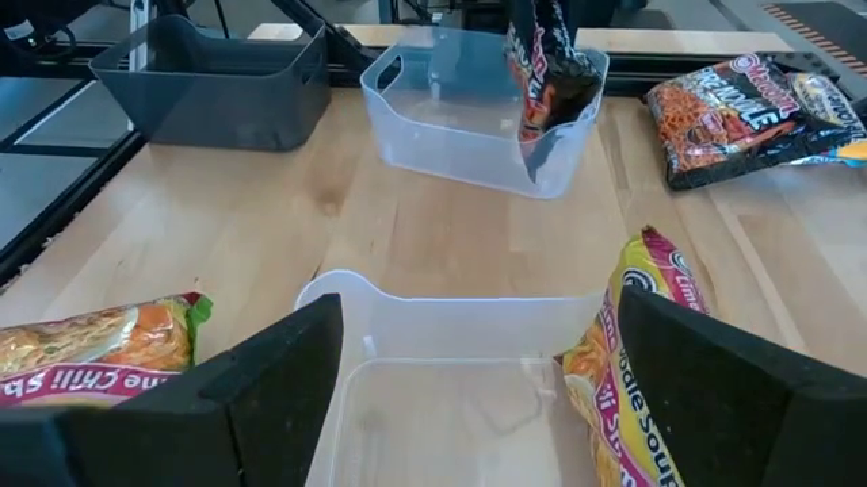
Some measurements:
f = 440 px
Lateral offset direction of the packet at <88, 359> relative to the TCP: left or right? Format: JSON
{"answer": "left"}
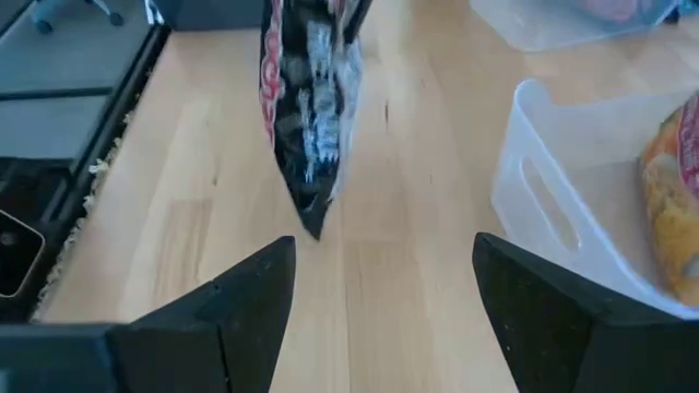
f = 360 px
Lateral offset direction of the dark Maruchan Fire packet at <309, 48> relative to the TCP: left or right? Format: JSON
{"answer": "left"}
